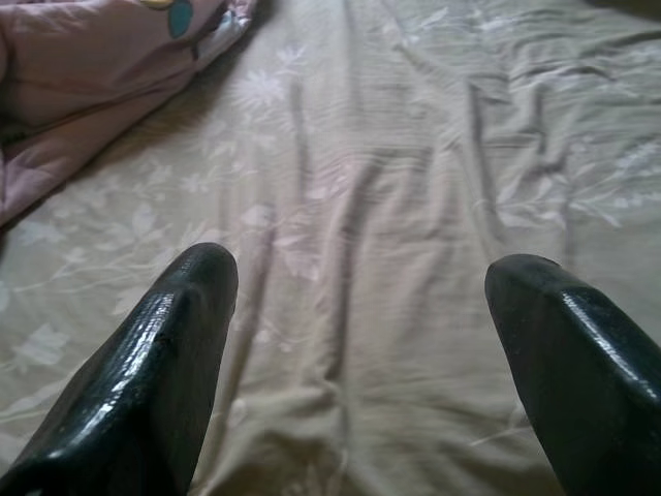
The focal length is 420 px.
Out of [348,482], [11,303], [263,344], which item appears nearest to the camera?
[348,482]

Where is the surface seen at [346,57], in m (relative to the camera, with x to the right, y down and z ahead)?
(0.024, -0.279, 0.596)

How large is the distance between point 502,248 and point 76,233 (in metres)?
0.435

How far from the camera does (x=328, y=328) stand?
0.345 meters

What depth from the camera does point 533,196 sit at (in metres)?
0.417

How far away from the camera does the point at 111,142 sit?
51.9 centimetres

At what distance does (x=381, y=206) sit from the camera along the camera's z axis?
0.425 meters

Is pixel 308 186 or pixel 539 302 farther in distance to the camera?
pixel 308 186

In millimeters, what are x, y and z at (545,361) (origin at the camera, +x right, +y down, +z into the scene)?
(41, 21, 77)

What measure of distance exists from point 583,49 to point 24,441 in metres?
0.773

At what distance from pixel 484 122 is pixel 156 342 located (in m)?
0.505

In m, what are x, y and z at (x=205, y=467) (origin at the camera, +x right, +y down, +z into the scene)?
(-0.088, 0.155, 0.289)

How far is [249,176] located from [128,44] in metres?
0.224

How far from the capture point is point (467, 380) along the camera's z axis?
0.311 m

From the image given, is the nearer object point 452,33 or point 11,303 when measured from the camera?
point 11,303

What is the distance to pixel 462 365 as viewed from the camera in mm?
318

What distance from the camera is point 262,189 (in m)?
0.452

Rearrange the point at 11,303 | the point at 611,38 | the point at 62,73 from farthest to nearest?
the point at 611,38 → the point at 62,73 → the point at 11,303

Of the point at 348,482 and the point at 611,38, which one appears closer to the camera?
the point at 348,482

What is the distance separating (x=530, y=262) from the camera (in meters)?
0.088

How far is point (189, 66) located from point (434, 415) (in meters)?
0.522

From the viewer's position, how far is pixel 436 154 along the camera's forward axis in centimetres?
46.6

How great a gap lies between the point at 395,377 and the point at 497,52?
0.505 metres
